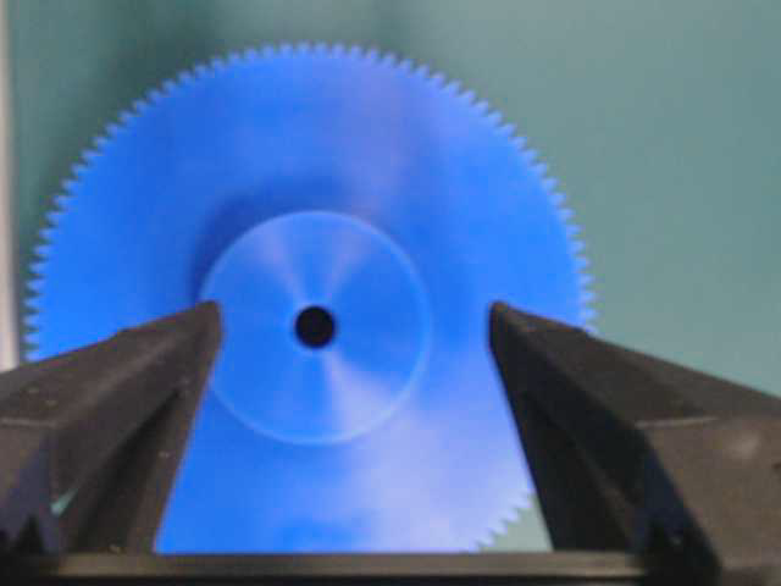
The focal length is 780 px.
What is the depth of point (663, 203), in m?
0.22
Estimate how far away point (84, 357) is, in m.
0.11
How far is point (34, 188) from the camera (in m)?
0.21
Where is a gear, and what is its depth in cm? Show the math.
Location: (330, 192)
Edge pixels: (28, 300), (587, 297)
Apparent size = sqrt((587 - 28)^2 + (300 - 297)^2) = 559 px
Physical size ≈ 14.9 cm
Distance from the camera = focal length * physical size / apparent size = 780 * 14.9 / 559 = 20.8 cm
